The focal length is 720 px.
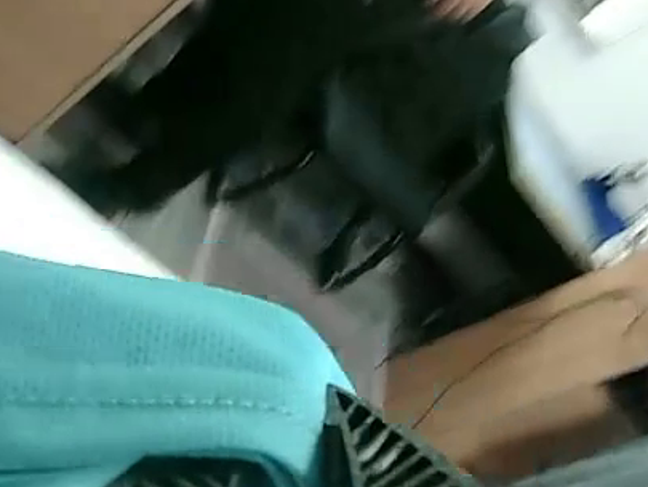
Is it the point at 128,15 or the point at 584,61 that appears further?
the point at 584,61

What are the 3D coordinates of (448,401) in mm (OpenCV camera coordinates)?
(329, 415, 1869)

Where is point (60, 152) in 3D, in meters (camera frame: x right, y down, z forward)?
(-0.543, -0.184, 1.526)

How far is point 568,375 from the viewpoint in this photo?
1.693 meters

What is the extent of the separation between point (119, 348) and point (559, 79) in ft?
8.705

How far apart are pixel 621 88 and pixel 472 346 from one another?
120.3 centimetres

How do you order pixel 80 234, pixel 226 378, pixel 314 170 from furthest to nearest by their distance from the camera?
1. pixel 314 170
2. pixel 80 234
3. pixel 226 378

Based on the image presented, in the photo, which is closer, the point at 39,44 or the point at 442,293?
the point at 39,44

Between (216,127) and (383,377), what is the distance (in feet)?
2.888

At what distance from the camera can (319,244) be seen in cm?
215.2

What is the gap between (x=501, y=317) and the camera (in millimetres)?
1950

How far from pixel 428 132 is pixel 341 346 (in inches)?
24.68

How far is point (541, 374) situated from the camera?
1745 millimetres

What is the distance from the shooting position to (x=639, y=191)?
2.498 meters

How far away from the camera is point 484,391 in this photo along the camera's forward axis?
1824 mm

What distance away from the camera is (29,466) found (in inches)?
3.99

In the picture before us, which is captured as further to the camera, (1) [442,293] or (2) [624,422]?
(1) [442,293]

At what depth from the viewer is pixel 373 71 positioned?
1.708 metres

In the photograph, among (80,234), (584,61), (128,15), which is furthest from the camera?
(584,61)

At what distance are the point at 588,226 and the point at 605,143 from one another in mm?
675

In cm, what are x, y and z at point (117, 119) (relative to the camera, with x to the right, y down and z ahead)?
(-48.0, -28.7, 172.6)

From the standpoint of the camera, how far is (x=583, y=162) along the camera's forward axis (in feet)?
8.855

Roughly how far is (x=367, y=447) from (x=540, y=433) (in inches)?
70.68
